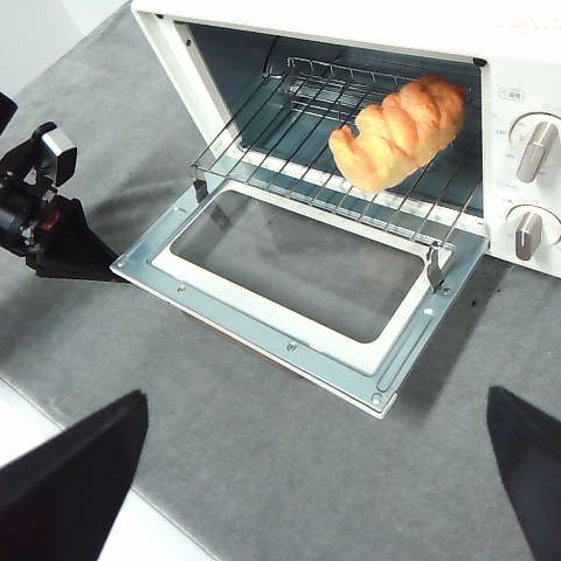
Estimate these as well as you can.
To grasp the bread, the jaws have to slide right.
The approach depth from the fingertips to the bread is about 0.288 meters.
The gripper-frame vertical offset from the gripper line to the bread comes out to 0.042 meters up.
